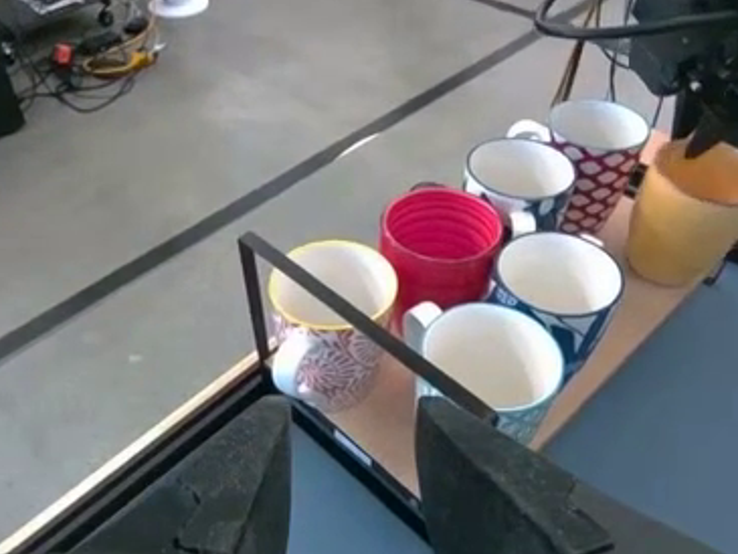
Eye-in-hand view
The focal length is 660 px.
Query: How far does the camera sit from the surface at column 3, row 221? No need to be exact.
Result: 81 inches
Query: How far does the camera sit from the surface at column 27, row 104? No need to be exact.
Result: 103 inches
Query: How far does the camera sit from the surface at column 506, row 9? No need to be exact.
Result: 134 inches
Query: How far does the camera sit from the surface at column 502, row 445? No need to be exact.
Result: 3 inches
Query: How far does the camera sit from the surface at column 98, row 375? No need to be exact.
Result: 63 inches
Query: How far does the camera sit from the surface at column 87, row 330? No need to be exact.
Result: 68 inches
